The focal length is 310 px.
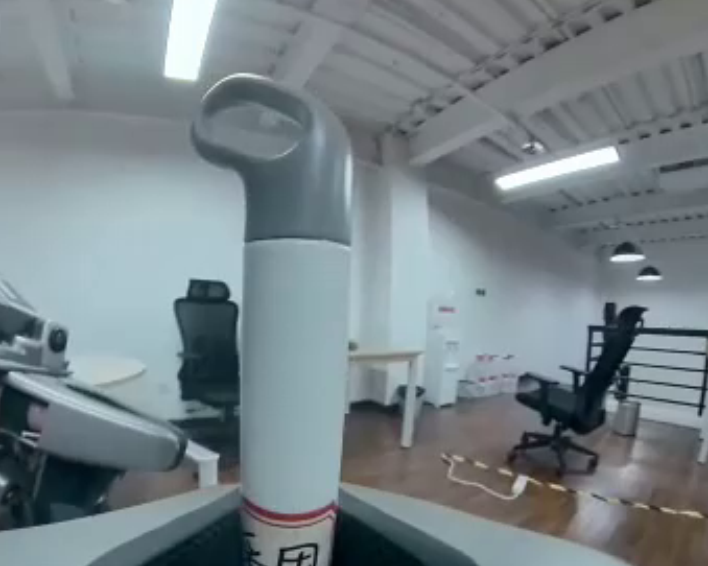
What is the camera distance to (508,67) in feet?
8.772

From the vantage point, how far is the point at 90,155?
219.1cm

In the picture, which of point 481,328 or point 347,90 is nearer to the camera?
point 347,90

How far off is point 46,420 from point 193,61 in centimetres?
232.4

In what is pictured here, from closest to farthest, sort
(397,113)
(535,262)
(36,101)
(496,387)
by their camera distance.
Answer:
(36,101), (397,113), (496,387), (535,262)

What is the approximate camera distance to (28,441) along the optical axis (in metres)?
0.099

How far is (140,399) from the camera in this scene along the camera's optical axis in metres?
2.354

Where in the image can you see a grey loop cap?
[276,140]

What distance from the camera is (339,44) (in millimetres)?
2491

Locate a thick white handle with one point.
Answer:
(295, 395)

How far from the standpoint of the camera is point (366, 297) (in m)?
3.846

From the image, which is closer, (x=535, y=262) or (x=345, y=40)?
(x=345, y=40)

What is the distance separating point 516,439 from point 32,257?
15.995ft

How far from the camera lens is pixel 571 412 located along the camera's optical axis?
2.085m

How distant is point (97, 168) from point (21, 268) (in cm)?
114.9

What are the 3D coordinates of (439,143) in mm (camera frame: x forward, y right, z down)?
(3517, 1000, -1583)

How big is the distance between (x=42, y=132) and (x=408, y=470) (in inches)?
172.11

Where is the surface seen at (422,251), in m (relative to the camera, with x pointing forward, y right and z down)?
(3.996, 0.862, -0.393)

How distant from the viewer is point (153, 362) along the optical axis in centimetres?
244.8
